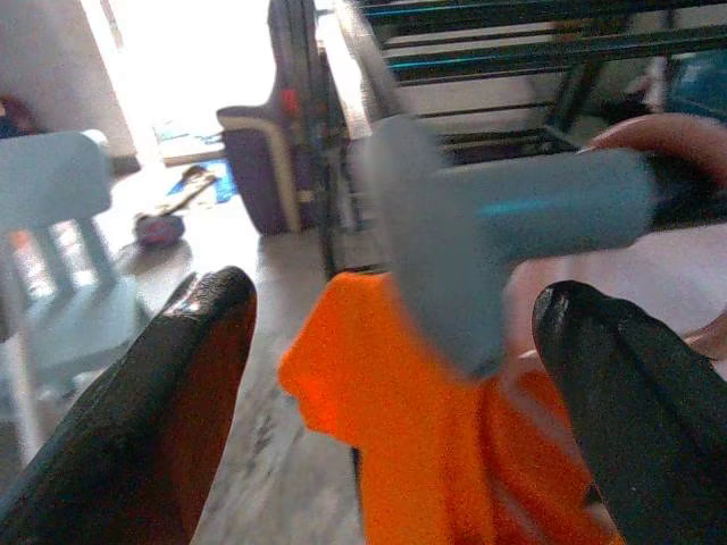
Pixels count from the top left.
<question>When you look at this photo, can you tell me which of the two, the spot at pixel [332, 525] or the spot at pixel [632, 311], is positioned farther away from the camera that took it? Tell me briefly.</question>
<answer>Looks like the spot at pixel [332, 525].</answer>
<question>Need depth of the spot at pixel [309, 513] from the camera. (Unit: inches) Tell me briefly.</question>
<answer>33.1 in from the camera.</answer>
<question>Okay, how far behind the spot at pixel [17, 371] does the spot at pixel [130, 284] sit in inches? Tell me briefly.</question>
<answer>It's 20.8 in deeper.</answer>
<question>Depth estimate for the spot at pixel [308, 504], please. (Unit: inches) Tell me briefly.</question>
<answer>I'd estimate 33.6 in.</answer>
